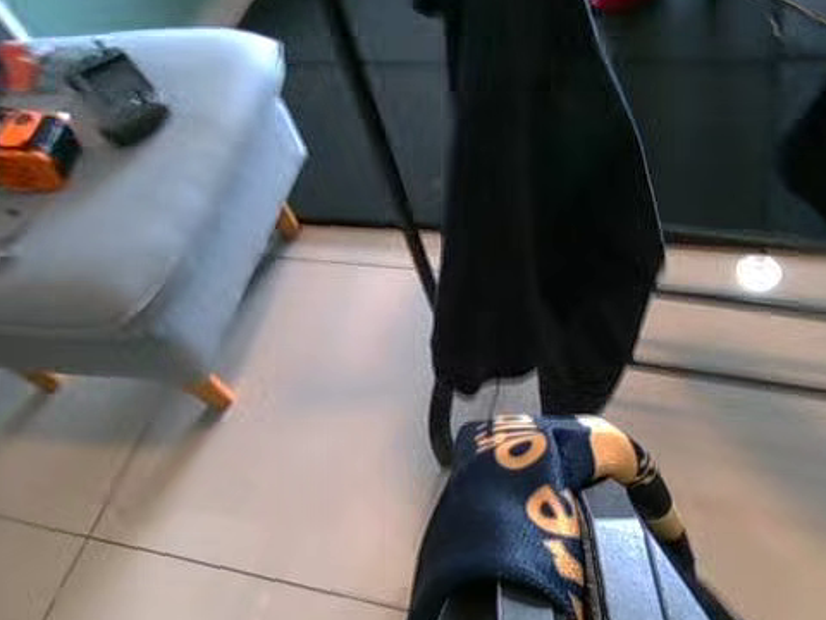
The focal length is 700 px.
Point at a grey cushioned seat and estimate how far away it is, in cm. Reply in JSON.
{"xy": [135, 207], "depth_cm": 82.0}
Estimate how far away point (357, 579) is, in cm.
90.6
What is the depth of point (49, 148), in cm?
85.1
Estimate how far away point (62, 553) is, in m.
0.988
